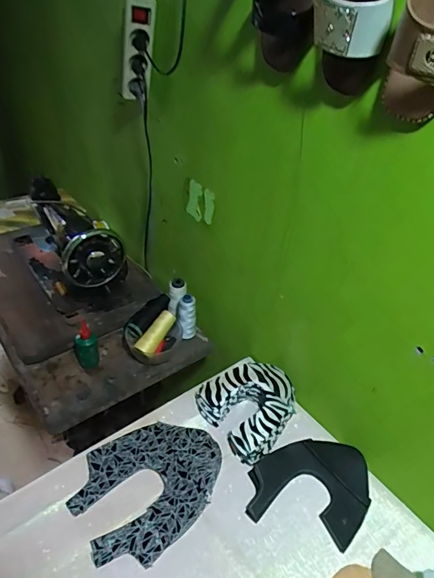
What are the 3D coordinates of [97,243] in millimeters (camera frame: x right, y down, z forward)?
(-248, -93, 834)

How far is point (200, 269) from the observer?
40.23 inches

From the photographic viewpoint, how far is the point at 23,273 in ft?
3.380

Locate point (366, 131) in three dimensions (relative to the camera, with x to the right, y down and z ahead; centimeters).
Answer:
(18.7, -19.8, 50.2)

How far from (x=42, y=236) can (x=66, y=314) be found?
30.8 cm

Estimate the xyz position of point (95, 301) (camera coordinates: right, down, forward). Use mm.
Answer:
(-289, 31, 952)

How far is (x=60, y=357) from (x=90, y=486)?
30.8 centimetres

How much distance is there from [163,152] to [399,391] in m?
0.641

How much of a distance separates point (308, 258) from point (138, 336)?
40.0cm

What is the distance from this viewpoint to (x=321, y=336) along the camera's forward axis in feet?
2.310

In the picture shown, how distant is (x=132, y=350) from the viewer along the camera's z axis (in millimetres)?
850

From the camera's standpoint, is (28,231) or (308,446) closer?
(308,446)

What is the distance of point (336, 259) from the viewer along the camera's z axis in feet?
2.080

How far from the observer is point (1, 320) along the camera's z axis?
87.8 centimetres

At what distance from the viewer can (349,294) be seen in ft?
2.062

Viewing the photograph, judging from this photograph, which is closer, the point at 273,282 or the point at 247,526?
the point at 247,526

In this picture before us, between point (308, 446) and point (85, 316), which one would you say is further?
point (85, 316)

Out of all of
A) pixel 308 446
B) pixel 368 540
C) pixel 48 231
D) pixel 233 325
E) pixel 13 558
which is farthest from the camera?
pixel 48 231

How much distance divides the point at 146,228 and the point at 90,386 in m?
0.417

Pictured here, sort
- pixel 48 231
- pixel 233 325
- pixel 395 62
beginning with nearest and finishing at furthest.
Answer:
pixel 395 62
pixel 233 325
pixel 48 231

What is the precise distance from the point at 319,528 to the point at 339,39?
2.244ft

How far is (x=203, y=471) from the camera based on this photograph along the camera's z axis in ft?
2.126

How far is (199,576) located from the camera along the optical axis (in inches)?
22.43
